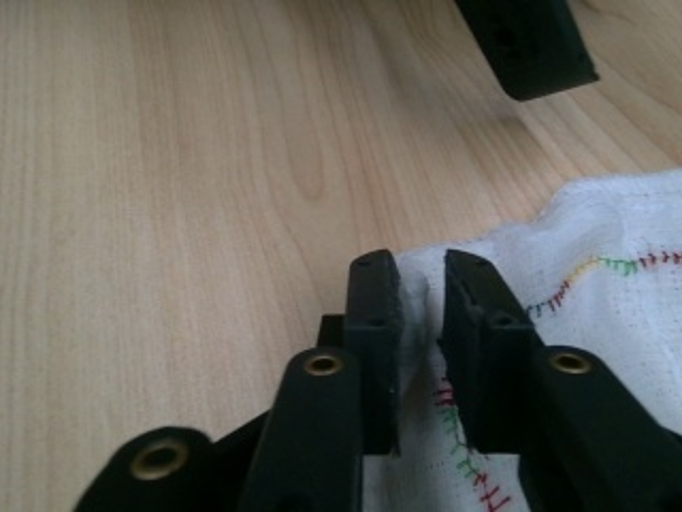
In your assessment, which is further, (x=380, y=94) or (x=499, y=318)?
(x=380, y=94)

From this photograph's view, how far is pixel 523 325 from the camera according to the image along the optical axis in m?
0.07

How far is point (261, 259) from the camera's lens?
4.76 inches

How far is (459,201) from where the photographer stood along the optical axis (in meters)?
0.13

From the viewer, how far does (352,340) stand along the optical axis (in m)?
0.07

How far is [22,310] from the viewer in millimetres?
116

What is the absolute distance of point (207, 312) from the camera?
0.376ft

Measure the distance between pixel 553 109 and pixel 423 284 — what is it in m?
0.09

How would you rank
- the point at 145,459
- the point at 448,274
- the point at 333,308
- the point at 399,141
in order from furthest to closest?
the point at 399,141 → the point at 333,308 → the point at 448,274 → the point at 145,459

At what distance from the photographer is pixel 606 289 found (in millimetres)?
116

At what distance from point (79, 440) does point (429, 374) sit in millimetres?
75

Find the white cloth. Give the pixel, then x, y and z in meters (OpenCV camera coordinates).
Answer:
[674,321], at (0.086, 0.017, 0.112)

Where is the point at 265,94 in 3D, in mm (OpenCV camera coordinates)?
(-23, -50, 147)

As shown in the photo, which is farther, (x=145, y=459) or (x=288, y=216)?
(x=288, y=216)

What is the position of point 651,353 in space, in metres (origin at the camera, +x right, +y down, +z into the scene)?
(0.077, 0.024, 0.108)

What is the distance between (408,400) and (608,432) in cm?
4.2

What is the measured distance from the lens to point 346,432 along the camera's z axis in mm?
55

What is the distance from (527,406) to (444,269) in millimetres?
33
